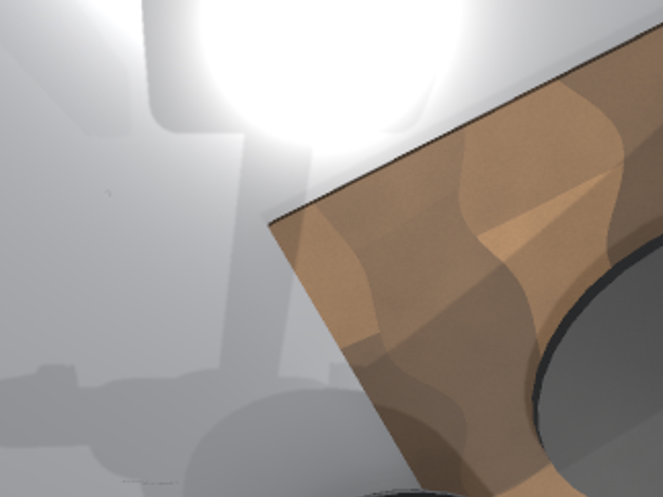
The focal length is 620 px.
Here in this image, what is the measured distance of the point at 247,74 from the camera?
136 mm

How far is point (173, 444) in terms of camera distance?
18.0 centimetres

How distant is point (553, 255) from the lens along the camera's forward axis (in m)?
0.166

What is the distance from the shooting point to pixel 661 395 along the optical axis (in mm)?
186

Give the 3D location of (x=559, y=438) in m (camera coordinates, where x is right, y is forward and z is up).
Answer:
(0.064, 0.189, -0.055)

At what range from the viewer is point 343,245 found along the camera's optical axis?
15.6 centimetres

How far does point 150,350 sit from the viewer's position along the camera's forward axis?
0.165 metres

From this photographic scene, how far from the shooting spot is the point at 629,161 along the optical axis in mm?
157

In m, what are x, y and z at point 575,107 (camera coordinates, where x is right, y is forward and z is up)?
(0.054, 0.149, 0.032)

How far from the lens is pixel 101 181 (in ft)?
0.465

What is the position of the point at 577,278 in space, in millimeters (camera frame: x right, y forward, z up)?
(62, 170, -8)

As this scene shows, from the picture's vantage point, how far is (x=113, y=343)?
0.162 m
